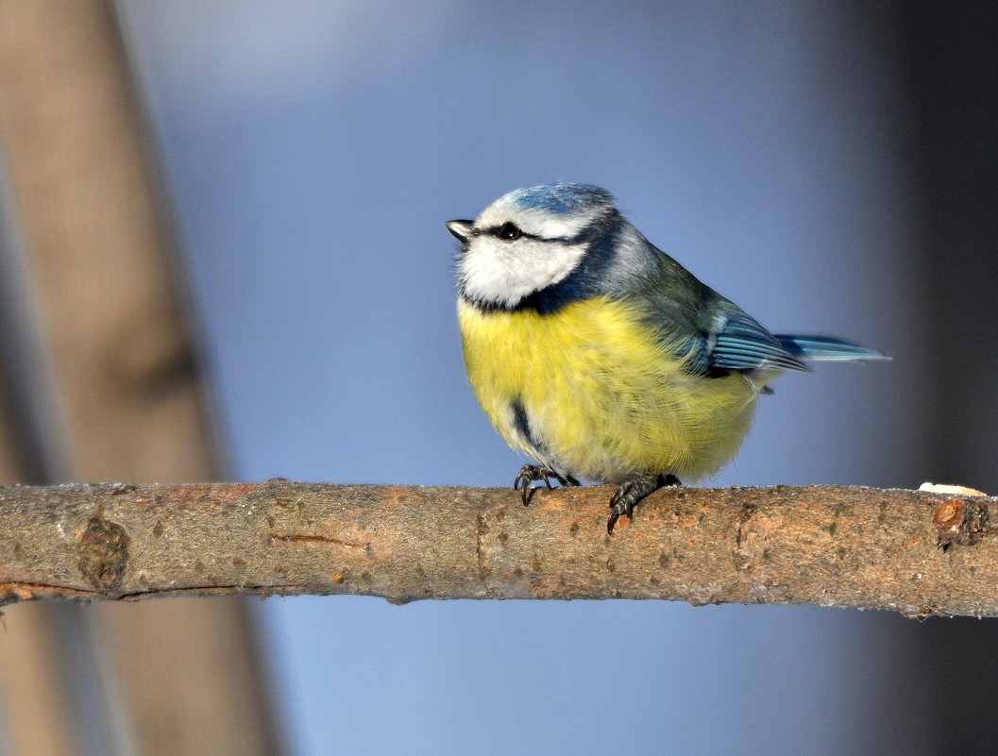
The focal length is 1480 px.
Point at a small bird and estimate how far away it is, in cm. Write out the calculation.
Location: (608, 348)
Endpoints: (449, 228), (742, 435)
Span in the image = sqrt((742 - 449)^2 + (435 - 228)^2) = 359 px
Real span: about 8.2 cm
Distance from the camera = focal length * real span / span in the image = 1480 * 8.2 / 359 = 33.8 cm
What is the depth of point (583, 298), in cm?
33.5
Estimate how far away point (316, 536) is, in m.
0.300
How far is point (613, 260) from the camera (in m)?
0.347
